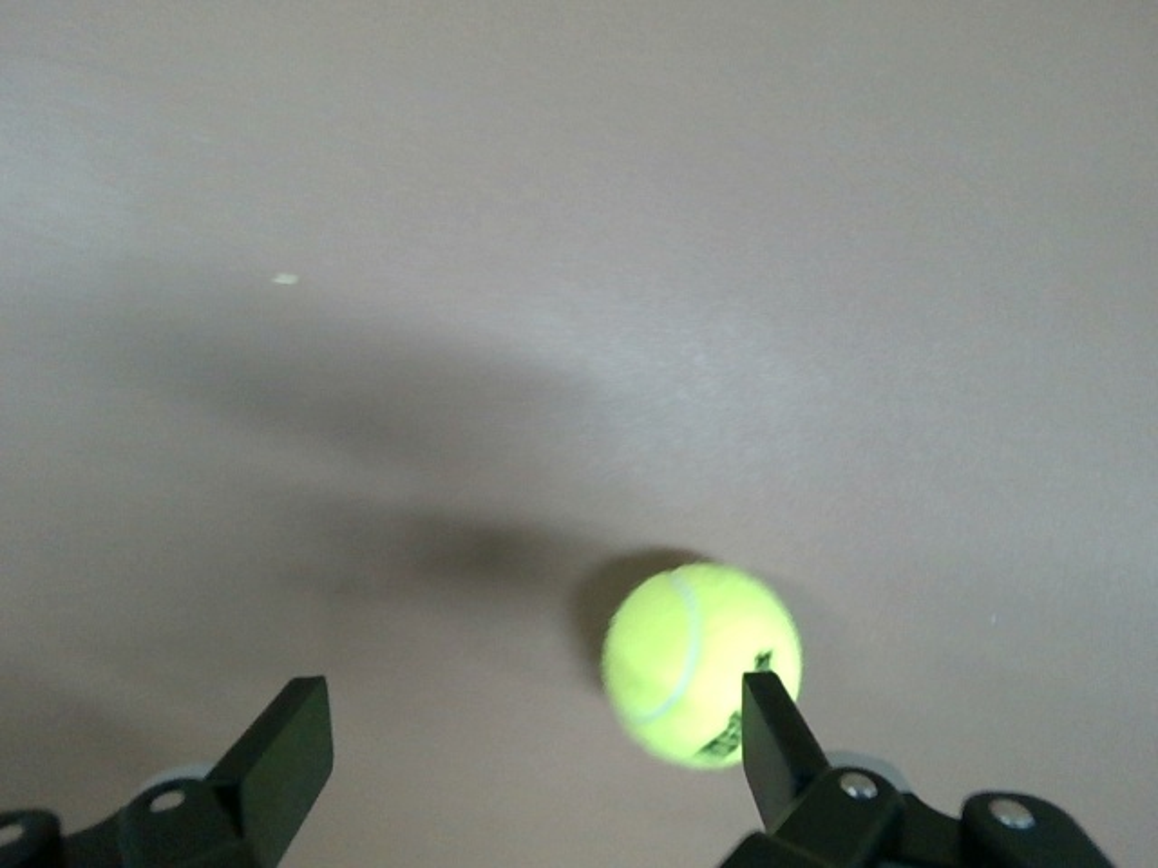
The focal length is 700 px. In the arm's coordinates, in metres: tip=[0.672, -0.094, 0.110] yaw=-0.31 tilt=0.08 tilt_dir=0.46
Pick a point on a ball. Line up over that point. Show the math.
Ball: pixel (697, 659)
Where the gripper would land: (536, 573)
Error right in the image ≈ 0.051 m
Error up in the image ≈ -0.014 m
Image right, in the arm's axes = (cos(yaw), sin(yaw)) = (cos(-0.31), sin(-0.31)) = (0.952, -0.305)
Image up, in the arm's axes = (-sin(yaw), cos(yaw)) = (0.305, 0.952)
Move = error right * image right + error up * image up = 0.051 * (0.952, -0.305) + (-0.014) * (0.305, 0.952) = (0.044, -0.029) m
Goal = tip + move = (0.672, -0.094) + (0.044, -0.029) = (0.716, -0.123) m
Distance to move = sqrt(0.044^2 + (-0.029)^2) = 0.053 m
Already lined up (within 0.02 m)? 0.053 >= 0.02, so no
